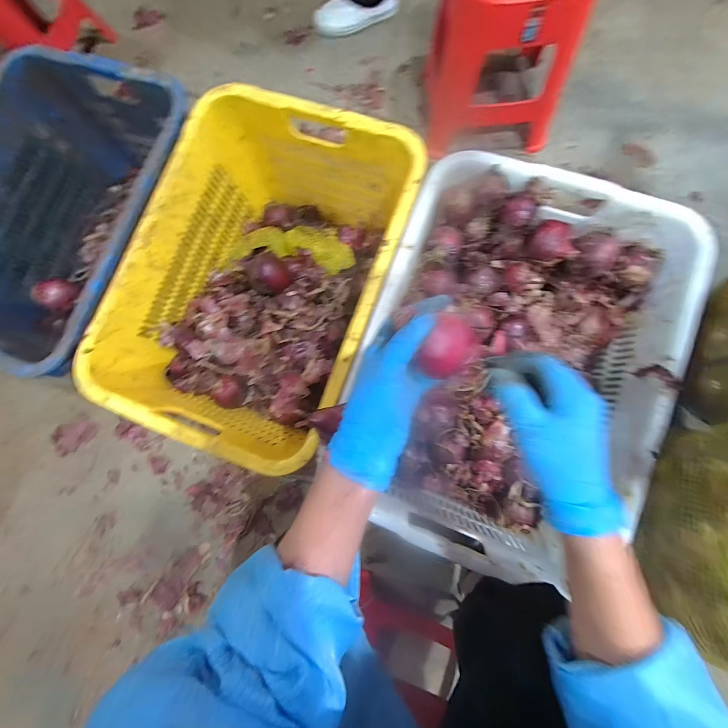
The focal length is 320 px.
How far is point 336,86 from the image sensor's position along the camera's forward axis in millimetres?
918

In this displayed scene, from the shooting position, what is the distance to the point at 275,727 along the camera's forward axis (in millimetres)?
211

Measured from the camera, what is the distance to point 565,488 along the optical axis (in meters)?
0.235

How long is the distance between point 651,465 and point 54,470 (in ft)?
4.203

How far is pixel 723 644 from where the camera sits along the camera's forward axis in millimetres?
366

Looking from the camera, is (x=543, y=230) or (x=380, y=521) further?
(x=543, y=230)

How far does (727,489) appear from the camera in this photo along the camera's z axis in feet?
1.106

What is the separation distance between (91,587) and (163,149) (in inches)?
39.98

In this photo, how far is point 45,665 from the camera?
2.516 feet

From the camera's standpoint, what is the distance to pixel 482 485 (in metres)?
0.612

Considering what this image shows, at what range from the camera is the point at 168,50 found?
936 millimetres

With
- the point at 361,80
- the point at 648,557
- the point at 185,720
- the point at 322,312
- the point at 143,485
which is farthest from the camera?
the point at 361,80

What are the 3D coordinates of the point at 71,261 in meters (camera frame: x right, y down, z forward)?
(-0.831, -0.291, 0.895)

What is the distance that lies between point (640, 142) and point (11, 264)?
1566mm

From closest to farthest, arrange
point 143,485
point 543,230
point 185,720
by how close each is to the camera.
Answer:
point 185,720 < point 543,230 < point 143,485

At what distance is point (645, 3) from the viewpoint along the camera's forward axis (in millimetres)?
868

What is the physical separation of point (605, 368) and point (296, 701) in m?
0.658

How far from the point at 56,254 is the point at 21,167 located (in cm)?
21.2

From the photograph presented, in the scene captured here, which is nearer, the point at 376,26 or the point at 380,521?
the point at 380,521

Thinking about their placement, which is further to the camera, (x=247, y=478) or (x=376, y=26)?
(x=376, y=26)

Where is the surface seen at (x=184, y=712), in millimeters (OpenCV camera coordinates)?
(-105, 203, 184)

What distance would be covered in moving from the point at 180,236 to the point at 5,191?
1.457 ft

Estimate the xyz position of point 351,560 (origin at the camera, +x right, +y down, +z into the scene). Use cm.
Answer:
(-1.1, 16.8, 26.9)
